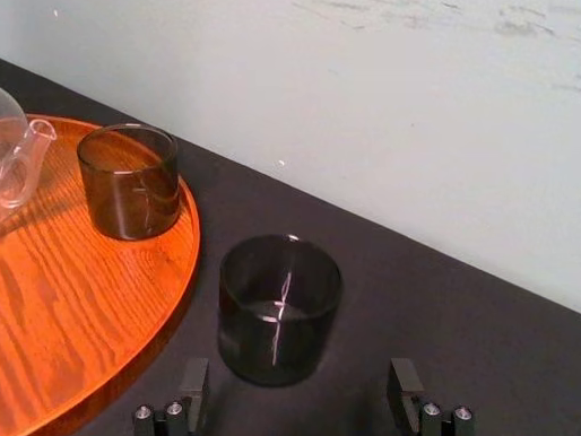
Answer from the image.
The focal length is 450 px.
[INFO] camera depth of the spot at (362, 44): 325 mm
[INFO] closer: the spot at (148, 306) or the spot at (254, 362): The spot at (254, 362)
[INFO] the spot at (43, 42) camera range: 514 mm
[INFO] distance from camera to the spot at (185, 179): 403 mm
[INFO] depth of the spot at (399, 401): 159 mm
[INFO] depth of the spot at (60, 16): 480 mm
